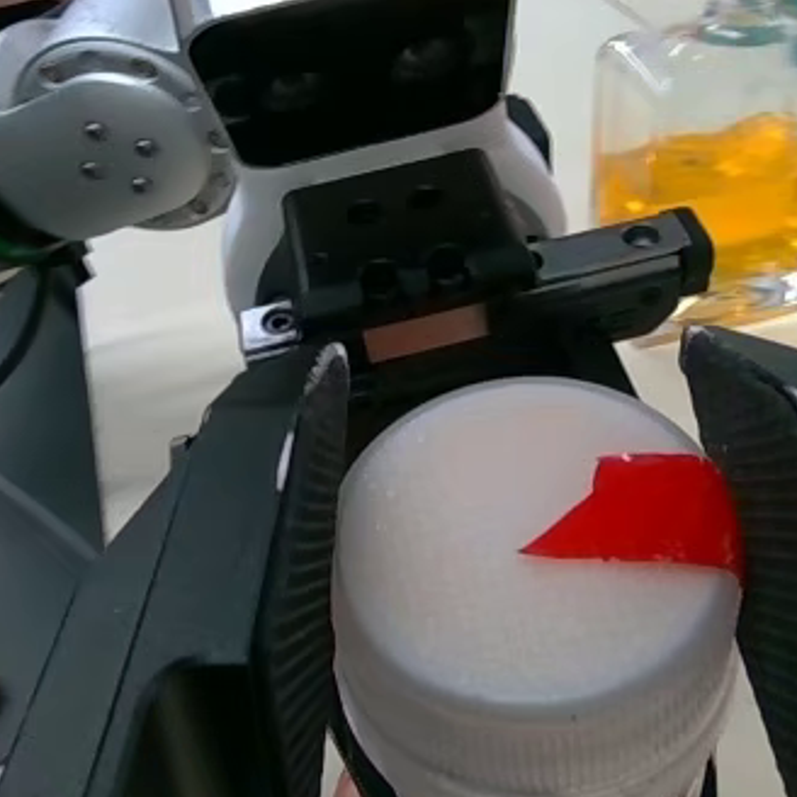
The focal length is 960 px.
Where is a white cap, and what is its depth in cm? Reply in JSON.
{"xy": [535, 701], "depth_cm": 7.6}
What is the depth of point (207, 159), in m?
0.221
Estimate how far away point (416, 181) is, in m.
0.144
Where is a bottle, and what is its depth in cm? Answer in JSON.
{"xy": [730, 112], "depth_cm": 34.6}
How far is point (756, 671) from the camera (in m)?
0.084
